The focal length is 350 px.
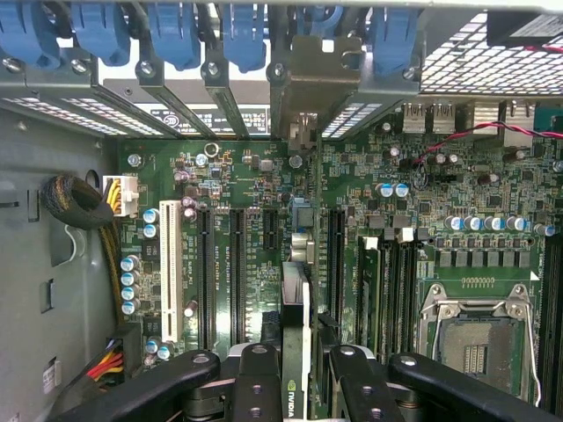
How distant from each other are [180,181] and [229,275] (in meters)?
0.067

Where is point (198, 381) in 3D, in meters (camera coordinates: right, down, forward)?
(-0.021, 0.043, 0.089)

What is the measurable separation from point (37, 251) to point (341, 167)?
0.168m

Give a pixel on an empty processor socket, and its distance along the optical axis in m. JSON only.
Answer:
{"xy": [475, 344], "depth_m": 0.226}

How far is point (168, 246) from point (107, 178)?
0.052m

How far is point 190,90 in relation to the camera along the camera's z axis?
0.119 metres

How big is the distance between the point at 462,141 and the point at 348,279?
0.369 ft

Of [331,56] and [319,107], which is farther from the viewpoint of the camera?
[319,107]

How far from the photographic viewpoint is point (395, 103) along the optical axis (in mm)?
121

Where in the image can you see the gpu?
(295,300)

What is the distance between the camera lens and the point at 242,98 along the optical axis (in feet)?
0.423

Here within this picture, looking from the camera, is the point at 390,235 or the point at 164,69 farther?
the point at 390,235

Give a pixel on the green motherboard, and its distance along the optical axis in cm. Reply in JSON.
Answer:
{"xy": [422, 194], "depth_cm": 22.0}

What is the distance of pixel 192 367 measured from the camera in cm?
9.3

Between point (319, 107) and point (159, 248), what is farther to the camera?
point (159, 248)

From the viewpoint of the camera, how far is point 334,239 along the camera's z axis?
220 mm

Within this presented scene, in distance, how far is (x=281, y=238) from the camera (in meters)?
0.220

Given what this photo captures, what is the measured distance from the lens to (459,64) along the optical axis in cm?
13.9

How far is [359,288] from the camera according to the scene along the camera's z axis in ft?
0.731

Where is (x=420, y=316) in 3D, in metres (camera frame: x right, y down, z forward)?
(0.091, 0.066, 0.224)
